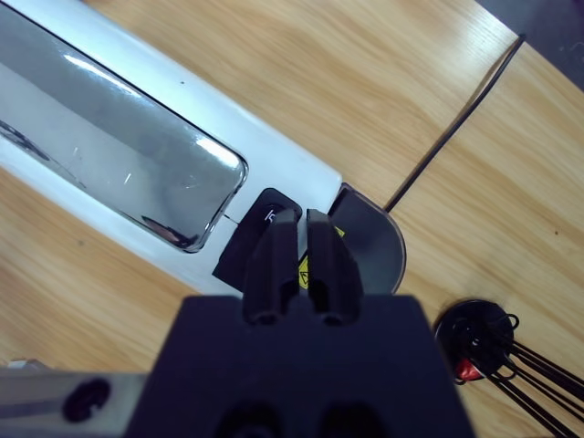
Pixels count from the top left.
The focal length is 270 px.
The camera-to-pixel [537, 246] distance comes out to 355 millimetres.
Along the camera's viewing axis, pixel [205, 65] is 322 millimetres out.
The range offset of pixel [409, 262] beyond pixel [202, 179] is 234 millimetres.
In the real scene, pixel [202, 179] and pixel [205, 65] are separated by 279 millimetres, point to point.
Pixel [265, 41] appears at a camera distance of 323 millimetres.
